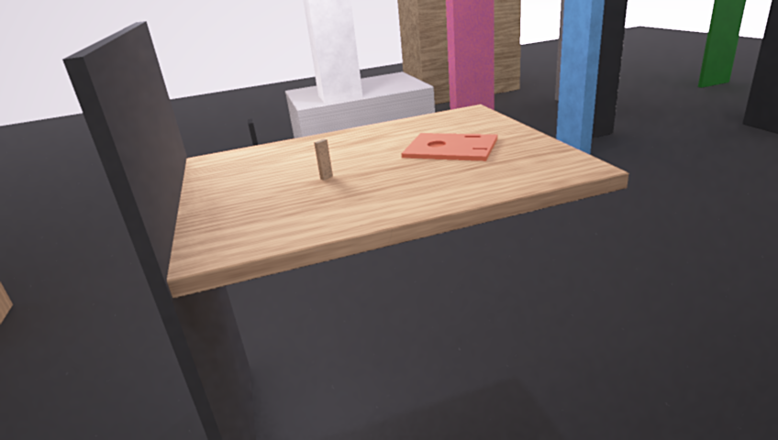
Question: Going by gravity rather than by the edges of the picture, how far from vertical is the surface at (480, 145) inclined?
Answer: 90 deg

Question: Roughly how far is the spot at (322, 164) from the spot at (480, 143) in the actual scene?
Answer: 32.0cm

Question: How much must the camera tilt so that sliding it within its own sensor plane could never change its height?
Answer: 63 deg

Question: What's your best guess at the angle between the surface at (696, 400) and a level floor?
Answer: 0 deg

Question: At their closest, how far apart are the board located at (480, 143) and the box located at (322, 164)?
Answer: 14.7cm

